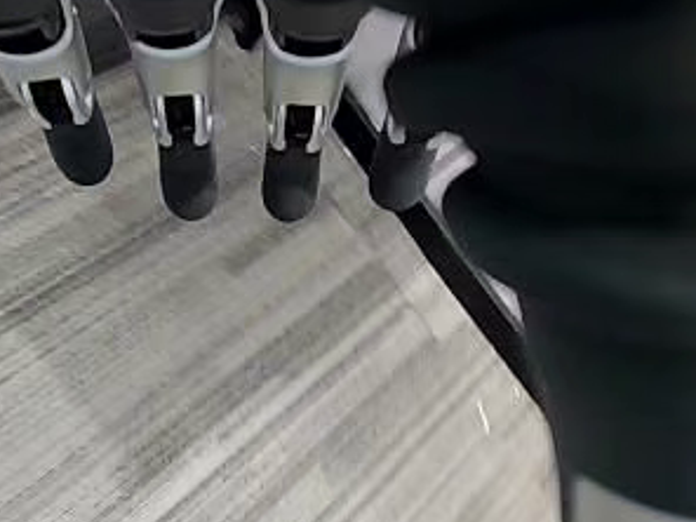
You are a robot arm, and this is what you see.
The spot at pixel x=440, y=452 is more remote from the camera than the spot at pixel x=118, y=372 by one hundred fifty-nine millimetres.
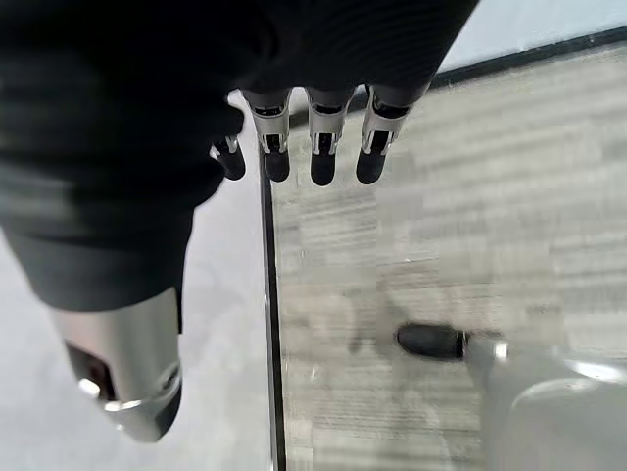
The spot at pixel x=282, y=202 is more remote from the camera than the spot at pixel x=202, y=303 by two hundred seventy-three millimetres.
